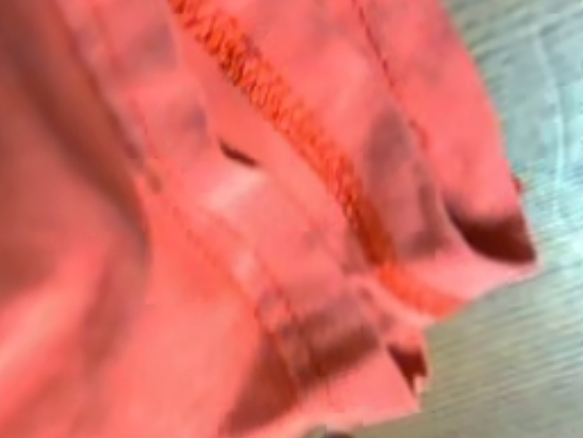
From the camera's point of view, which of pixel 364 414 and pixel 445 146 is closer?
pixel 445 146

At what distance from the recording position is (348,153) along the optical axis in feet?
0.429

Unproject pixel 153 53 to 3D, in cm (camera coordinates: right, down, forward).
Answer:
(-2.3, -2.8, 12.2)

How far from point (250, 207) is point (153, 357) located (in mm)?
39

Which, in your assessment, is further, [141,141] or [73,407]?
[73,407]

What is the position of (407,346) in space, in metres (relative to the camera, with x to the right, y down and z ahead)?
(0.021, 0.024, 0.150)

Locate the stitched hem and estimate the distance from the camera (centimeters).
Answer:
[282,114], 12.8 centimeters

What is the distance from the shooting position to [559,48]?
0.128 metres

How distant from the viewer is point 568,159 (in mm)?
137

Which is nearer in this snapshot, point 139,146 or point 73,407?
point 139,146

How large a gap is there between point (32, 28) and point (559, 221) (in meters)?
0.099

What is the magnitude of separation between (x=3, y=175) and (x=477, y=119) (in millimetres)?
84

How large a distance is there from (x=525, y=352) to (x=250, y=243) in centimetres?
5.9

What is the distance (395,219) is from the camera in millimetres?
135

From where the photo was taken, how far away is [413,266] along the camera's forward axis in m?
0.138

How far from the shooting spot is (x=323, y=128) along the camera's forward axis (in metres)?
0.129

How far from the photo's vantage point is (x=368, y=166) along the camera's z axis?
13.2 cm

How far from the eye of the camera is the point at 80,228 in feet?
0.440
